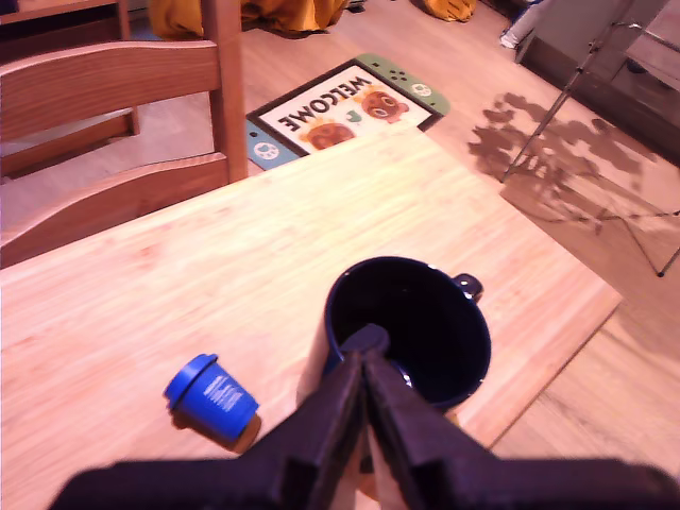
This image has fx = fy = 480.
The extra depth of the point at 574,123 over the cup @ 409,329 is 177.8 centimeters.
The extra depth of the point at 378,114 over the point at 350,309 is 148.1 centimeters.
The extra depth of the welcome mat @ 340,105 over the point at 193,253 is 137.8 centimeters.
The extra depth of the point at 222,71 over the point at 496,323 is 14.6 centimeters.
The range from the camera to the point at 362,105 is 174.8 centimeters.
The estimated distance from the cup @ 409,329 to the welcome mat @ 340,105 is 155.2 centimeters.
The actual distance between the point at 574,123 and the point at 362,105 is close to 96.6 centimeters.
